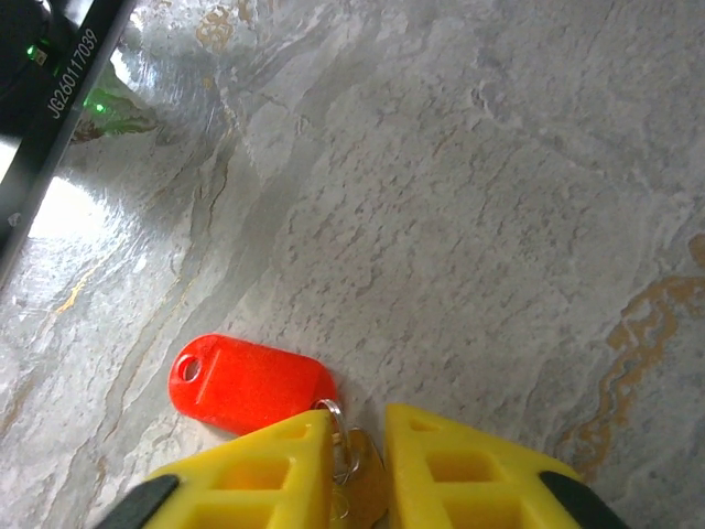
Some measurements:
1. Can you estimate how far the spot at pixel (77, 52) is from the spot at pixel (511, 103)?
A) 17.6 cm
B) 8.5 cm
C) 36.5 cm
A
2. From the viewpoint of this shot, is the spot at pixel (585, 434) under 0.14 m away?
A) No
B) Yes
B
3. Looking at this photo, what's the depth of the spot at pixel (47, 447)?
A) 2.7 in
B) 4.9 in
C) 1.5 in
B
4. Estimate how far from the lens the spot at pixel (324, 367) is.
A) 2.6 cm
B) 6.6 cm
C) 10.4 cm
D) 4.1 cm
C
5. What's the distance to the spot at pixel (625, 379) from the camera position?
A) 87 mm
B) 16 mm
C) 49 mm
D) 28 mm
A
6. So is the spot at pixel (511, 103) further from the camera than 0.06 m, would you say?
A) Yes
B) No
A
